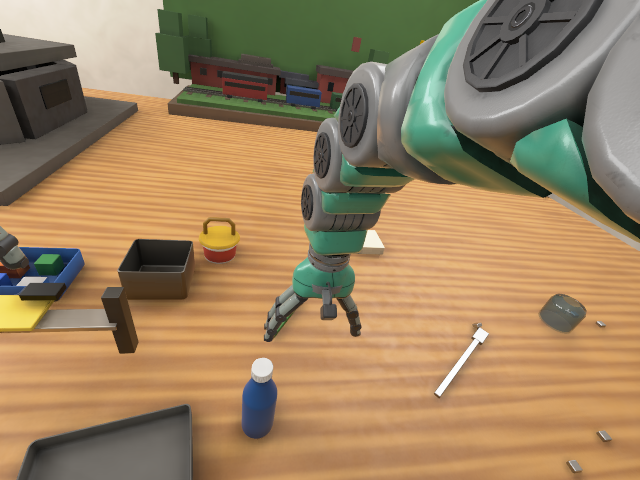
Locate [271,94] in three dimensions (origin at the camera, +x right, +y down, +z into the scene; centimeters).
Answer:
(-41.5, -124.5, 261.0)

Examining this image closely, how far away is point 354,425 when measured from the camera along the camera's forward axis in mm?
571

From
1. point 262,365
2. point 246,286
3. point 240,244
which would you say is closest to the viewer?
point 262,365

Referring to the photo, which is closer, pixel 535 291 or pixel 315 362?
pixel 315 362

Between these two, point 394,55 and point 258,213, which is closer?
point 258,213

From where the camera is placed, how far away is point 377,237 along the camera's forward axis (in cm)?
108.6

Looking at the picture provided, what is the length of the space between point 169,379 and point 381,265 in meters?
0.670

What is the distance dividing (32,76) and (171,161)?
0.584 m

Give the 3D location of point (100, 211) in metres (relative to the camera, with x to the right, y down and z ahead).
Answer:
(-0.721, -0.094, 1.002)

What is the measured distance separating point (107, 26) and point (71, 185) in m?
3.574

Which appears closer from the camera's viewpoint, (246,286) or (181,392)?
(181,392)

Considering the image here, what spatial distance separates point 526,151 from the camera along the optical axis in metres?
0.102

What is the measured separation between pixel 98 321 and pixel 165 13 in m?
2.416

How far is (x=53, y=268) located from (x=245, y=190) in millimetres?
702

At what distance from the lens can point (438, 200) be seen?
5.037ft

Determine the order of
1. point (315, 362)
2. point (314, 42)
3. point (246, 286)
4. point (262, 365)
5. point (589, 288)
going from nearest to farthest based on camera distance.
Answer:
point (262, 365) → point (315, 362) → point (246, 286) → point (589, 288) → point (314, 42)

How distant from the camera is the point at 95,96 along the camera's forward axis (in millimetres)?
2091

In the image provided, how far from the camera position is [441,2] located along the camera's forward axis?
258.1cm

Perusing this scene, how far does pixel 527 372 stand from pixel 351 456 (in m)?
0.496

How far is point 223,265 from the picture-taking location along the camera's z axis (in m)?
0.880

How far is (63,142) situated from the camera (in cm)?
127.8

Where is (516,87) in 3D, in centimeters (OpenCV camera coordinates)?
(6.7, -5.2, 10.4)

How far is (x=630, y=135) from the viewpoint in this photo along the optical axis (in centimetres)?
6.9
